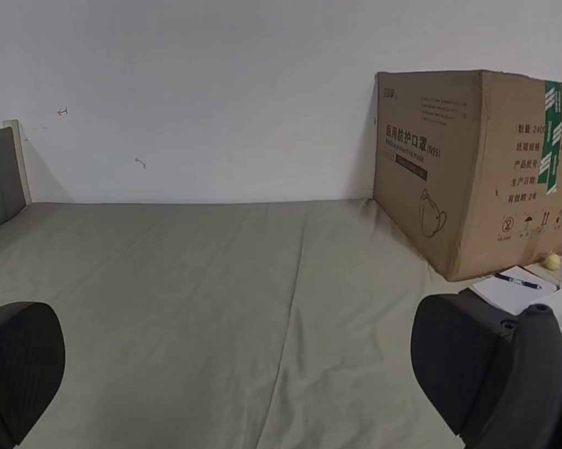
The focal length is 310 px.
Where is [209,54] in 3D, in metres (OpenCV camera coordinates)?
(-0.244, -0.596, 0.962)

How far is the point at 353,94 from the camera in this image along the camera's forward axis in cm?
108.4

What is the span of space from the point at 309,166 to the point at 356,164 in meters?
0.192

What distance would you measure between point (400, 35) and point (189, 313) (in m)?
1.167

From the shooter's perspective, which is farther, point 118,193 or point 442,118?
point 118,193

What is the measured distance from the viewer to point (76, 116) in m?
0.996

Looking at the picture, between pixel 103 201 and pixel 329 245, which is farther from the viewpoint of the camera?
pixel 103 201

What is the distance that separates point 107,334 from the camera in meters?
0.529

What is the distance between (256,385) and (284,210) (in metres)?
0.726

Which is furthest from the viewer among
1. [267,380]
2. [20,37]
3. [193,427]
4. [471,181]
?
[20,37]

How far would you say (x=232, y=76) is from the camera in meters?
1.007

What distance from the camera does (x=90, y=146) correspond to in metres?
1.056

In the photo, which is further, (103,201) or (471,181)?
(103,201)

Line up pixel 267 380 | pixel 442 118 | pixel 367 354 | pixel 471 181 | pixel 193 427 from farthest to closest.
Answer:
pixel 442 118, pixel 471 181, pixel 367 354, pixel 267 380, pixel 193 427

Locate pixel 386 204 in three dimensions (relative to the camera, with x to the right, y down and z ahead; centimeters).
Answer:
(39.0, -6.1, 112.3)

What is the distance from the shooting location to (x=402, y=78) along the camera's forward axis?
0.880 meters

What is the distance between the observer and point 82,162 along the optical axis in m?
1.078

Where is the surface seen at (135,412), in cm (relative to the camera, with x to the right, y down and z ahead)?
(-20.1, 29.8, 39.3)

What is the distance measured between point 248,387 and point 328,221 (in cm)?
66.4

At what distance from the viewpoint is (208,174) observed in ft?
3.777

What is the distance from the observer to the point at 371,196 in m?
1.267

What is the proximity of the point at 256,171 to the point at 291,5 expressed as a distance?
63.4 cm

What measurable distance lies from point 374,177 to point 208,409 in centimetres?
105.1
